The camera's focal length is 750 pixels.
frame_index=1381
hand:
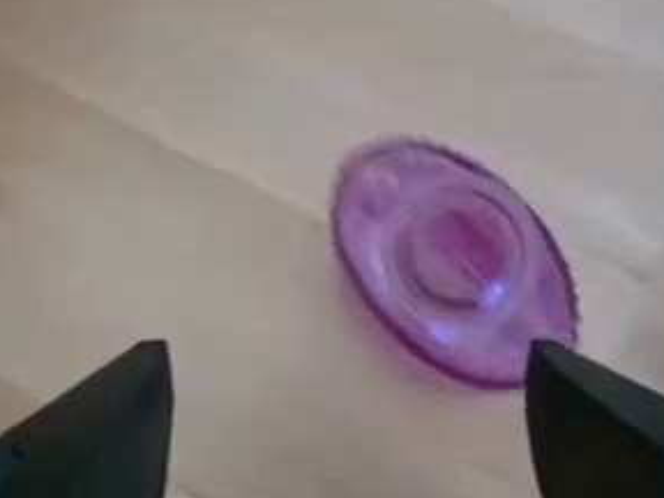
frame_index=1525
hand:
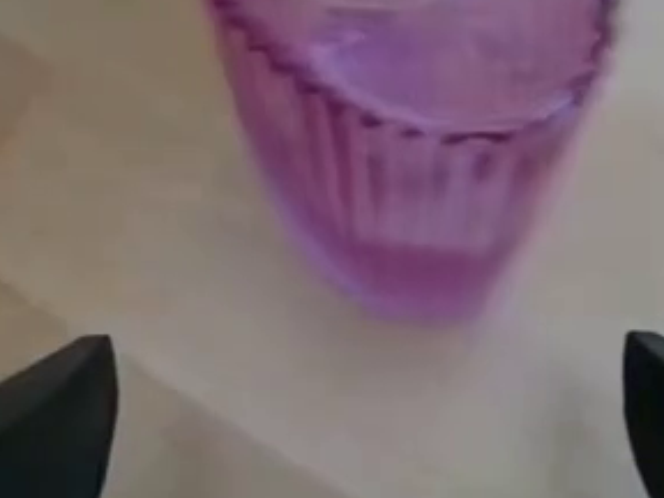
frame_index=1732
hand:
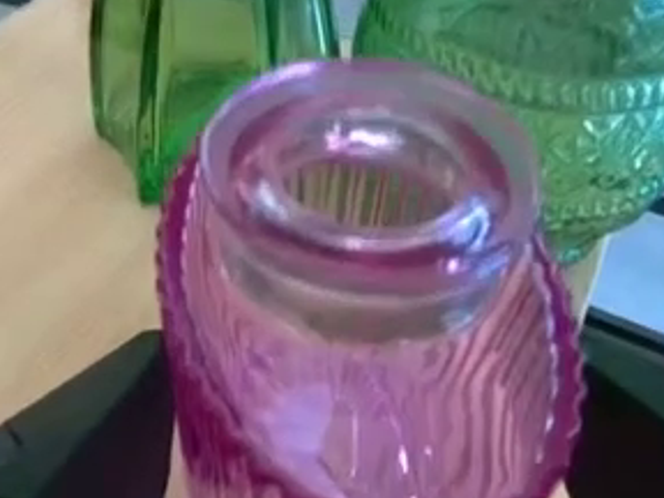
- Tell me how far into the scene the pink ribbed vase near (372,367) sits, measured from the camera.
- about 0.086 m
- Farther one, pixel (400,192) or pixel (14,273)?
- pixel (14,273)
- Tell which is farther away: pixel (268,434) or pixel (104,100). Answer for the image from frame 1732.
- pixel (104,100)
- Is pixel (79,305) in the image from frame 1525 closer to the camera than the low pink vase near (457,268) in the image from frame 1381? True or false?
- true
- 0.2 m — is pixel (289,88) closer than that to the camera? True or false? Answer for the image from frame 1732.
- true
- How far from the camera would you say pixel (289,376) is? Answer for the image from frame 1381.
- about 0.236 m
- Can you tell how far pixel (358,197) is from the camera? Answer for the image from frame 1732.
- about 0.096 m
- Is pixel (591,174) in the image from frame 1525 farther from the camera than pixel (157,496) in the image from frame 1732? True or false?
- true
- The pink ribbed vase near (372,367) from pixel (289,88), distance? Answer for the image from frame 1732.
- about 0.034 m
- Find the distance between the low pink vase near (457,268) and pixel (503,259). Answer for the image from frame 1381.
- about 0.010 m
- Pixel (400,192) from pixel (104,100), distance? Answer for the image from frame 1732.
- about 0.113 m
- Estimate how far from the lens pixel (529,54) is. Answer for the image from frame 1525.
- about 0.143 m
